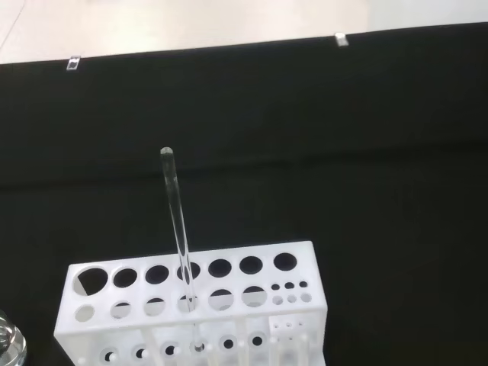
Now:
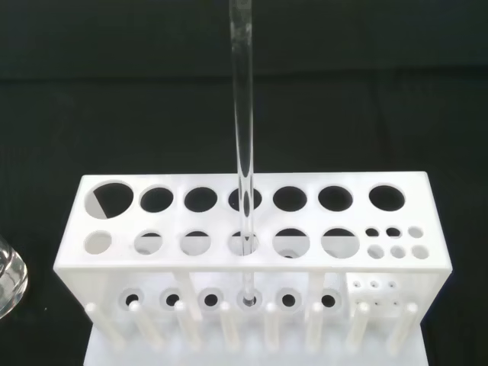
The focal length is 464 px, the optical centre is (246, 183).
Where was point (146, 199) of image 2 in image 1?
[117, 278]
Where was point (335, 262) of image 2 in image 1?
[250, 310]
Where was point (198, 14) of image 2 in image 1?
[150, 121]
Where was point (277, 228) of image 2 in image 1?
[212, 290]
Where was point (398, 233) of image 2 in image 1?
[292, 286]
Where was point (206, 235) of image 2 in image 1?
[162, 300]
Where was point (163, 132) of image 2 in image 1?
[126, 220]
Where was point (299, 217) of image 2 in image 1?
[226, 281]
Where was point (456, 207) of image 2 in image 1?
[348, 261]
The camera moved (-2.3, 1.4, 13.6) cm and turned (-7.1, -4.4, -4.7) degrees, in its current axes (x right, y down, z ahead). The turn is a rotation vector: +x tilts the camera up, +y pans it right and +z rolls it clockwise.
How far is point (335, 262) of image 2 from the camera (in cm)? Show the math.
Same point in image 1: (250, 310)
Lens distortion: small
With the camera's turn undone = (250, 310) rotated by (7.1, 4.4, 4.7) degrees = (277, 252)
Disparity in x = 277 − 335 = -58 px
Pixels from centre = 277 − 246 = 31 px
Depth = (focal length × move right − pixels from centre × move ahead) / disparity = (464 × (-2.3) − 31 × 13.6) / (-58) = (-1067.2 − 421.6) / (-58) = -1488.8 / (-58) = 25.7 cm
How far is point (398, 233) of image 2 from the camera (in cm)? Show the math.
Same point in image 1: (292, 286)
Lens distortion: small
With the camera's turn undone = (292, 286) rotated by (7.1, 4.4, 4.7) degrees = (321, 233)
Disparity in x = 321 − 398 = -77 px
Pixels from centre = 321 − 246 = 75 px
Depth = (focal length × move right − pixels from centre × move ahead) / disparity = (464 × (-2.3) − 75 × 13.6) / (-77) = (-1067.2 − 1020) / (-77) = -2087.2 / (-77) = 27.1 cm
